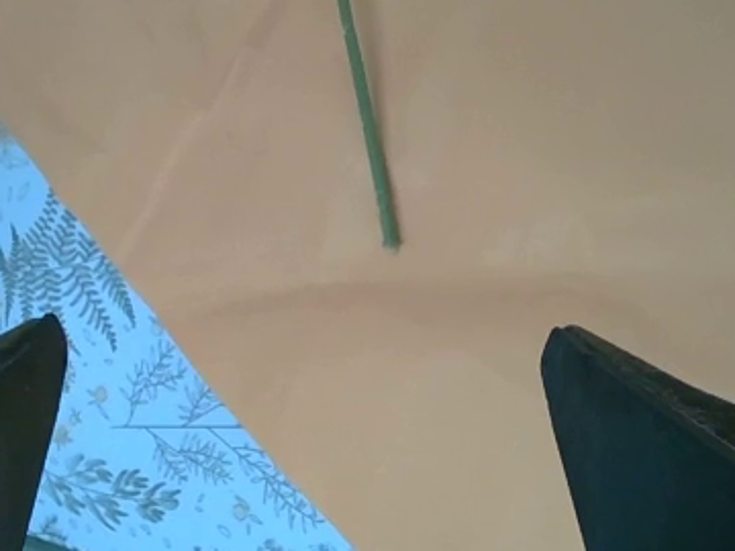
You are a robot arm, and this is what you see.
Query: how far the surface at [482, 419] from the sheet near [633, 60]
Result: 142 millimeters
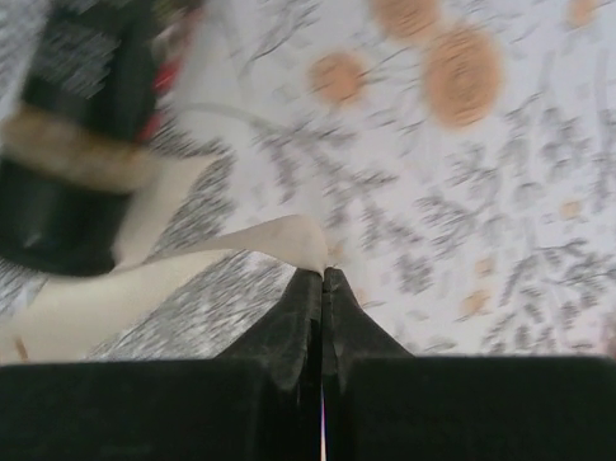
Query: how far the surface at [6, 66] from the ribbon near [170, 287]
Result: 89 millimeters
